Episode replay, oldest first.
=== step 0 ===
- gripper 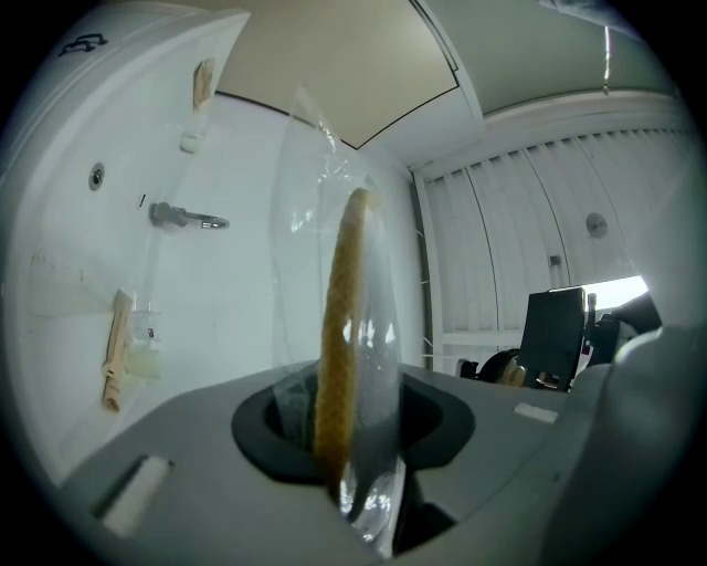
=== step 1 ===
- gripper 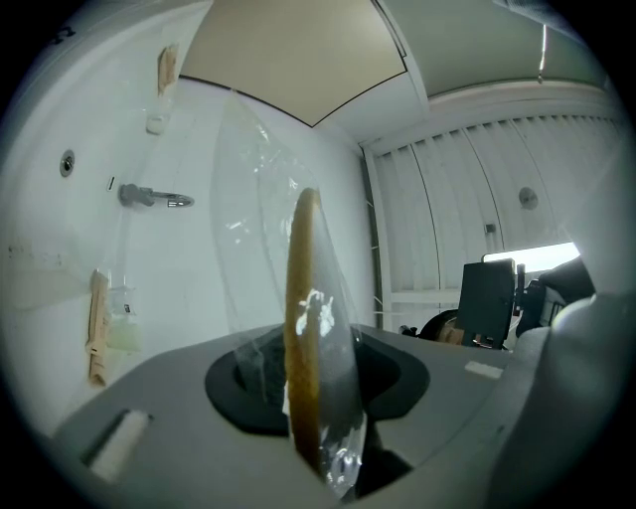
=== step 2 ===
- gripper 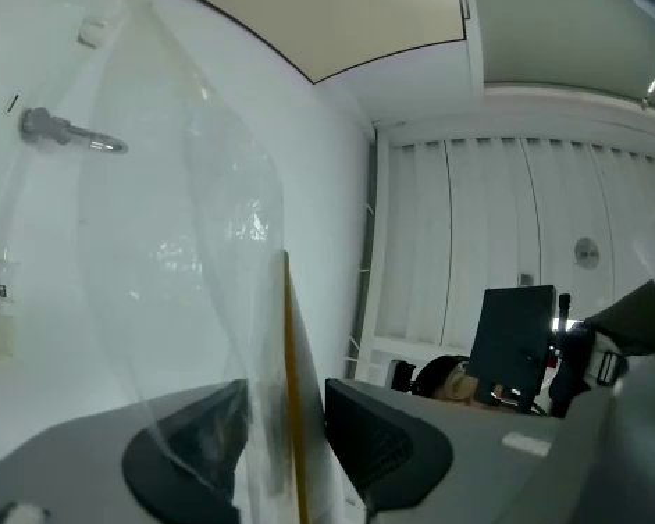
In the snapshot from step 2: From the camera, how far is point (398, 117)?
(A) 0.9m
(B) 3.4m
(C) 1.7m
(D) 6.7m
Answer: (C) 1.7m
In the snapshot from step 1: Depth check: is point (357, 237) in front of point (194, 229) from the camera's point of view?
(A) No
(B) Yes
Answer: (A) No
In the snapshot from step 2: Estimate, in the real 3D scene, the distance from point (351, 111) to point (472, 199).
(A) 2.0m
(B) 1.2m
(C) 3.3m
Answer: (B) 1.2m
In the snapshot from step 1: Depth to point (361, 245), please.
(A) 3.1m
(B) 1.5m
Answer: (B) 1.5m
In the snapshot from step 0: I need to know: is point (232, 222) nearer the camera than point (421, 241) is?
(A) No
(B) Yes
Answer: (B) Yes
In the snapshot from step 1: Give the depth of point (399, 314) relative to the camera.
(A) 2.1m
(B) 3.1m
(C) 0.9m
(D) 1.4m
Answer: (D) 1.4m
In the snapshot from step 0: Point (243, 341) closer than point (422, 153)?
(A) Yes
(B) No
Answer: (A) Yes
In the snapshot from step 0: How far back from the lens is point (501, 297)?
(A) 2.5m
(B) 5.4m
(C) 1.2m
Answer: (C) 1.2m
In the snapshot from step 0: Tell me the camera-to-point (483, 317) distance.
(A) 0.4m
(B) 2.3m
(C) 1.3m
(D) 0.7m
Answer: (C) 1.3m
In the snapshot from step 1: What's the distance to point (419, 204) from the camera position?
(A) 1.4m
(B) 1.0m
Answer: (A) 1.4m
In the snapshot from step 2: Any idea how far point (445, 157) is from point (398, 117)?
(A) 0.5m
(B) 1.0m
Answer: (A) 0.5m
